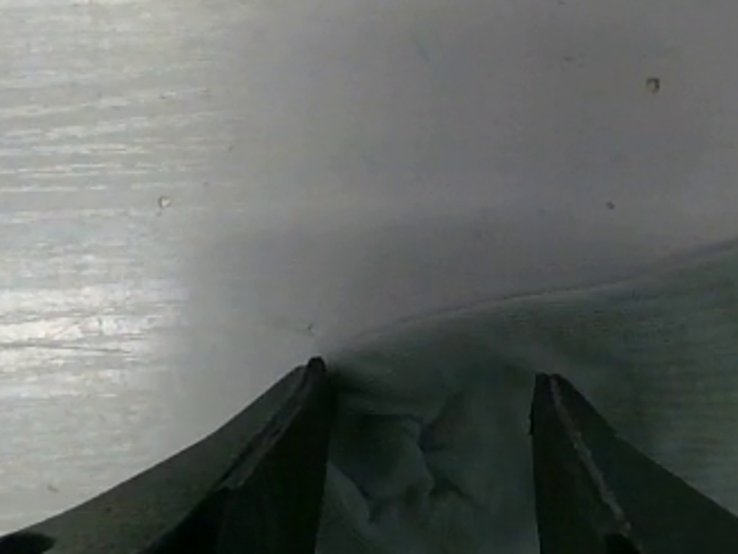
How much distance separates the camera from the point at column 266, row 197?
Approx. 15.6 cm

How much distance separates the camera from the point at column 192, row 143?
Approx. 15.3 cm

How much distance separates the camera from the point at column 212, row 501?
Approx. 9.1 cm

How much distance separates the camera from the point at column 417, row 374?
Approx. 16.3 cm

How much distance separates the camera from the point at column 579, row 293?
Approx. 16.3 cm

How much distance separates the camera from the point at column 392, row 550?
Approx. 16.9 cm

